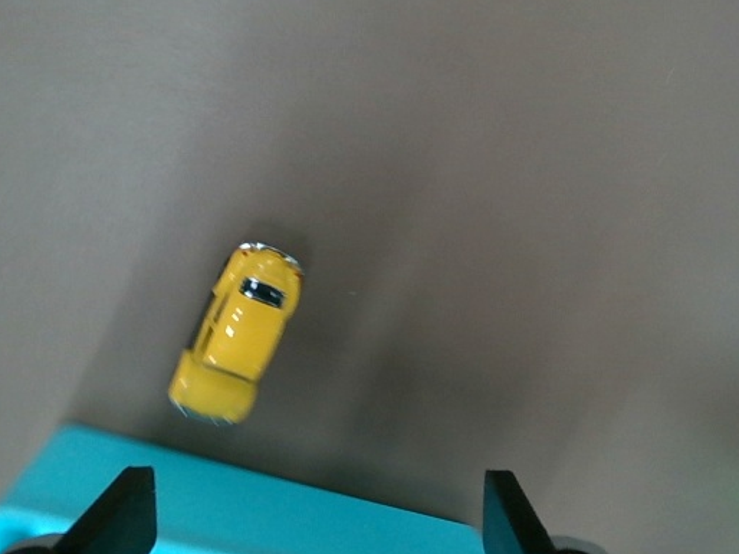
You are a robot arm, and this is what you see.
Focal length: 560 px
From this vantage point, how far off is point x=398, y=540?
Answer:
12.7 in
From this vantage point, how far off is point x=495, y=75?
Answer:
13.4 in
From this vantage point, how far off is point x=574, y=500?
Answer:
17.1 in
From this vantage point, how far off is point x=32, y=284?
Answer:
11.6 in
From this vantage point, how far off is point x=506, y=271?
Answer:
14.7 in
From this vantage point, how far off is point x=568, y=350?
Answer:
15.8 in
